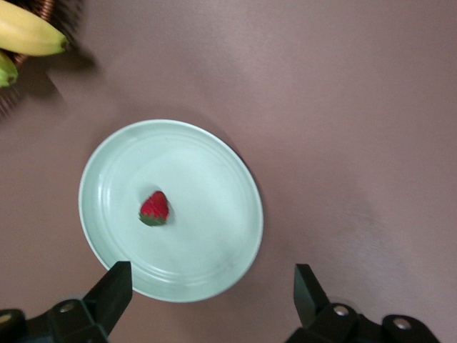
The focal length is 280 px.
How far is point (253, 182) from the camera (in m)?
0.267
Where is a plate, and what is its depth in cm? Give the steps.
Position in the image: (214, 178)
Opposite edges: (95, 151), (247, 269)
Apparent span = sqrt((247 - 95)**2 + (269 - 151)**2) = 192 px
Actual span ~ 20.1 cm
Distance = focal length * actual span / apparent span = 280 * 20.1 / 192 = 29.3 cm
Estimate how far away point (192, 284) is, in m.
0.313
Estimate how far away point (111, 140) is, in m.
0.282
